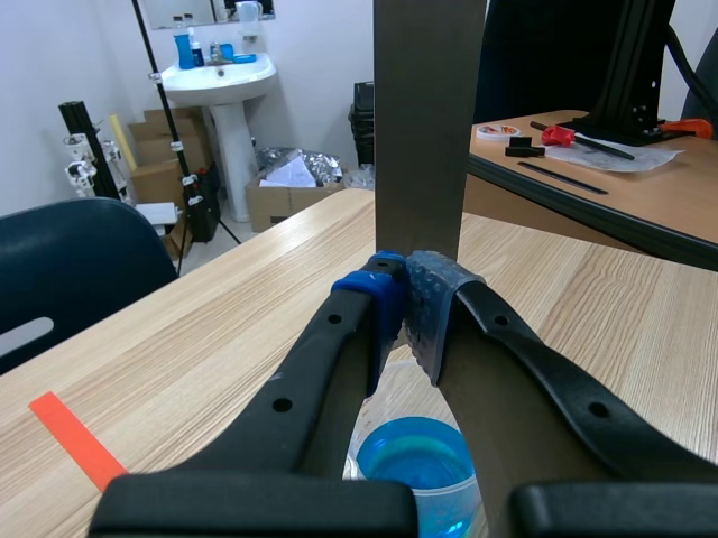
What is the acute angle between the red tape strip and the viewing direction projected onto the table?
50°.
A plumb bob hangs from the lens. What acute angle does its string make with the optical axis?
56°.
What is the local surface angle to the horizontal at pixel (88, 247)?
67°.
